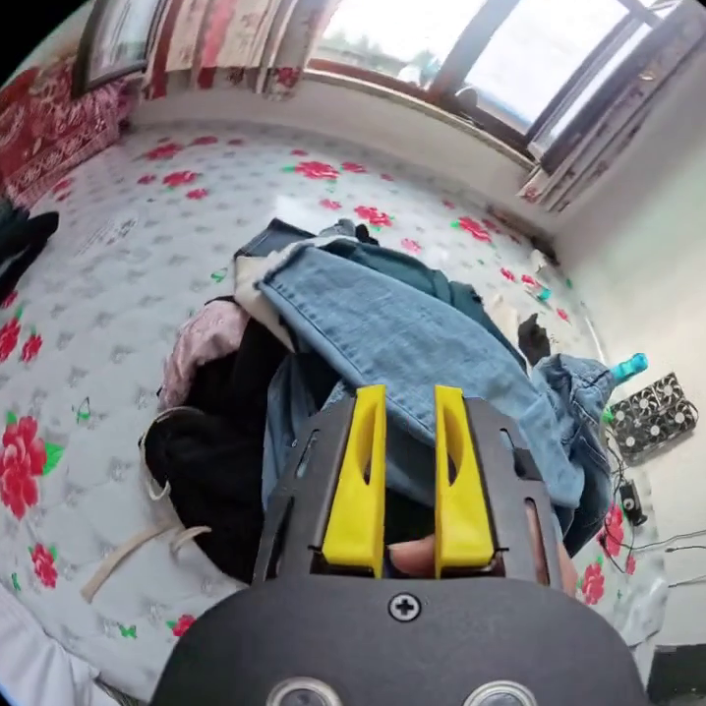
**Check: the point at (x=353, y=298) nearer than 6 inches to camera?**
no

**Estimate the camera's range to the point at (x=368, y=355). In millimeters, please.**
Roughly 319 millimeters.

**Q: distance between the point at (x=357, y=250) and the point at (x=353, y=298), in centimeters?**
I'd say 16.3 centimeters.

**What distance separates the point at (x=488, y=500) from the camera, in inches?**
Around 2.4 inches.

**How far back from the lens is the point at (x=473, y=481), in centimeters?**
It's 6.6 centimeters away.

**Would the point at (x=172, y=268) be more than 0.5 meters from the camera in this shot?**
yes

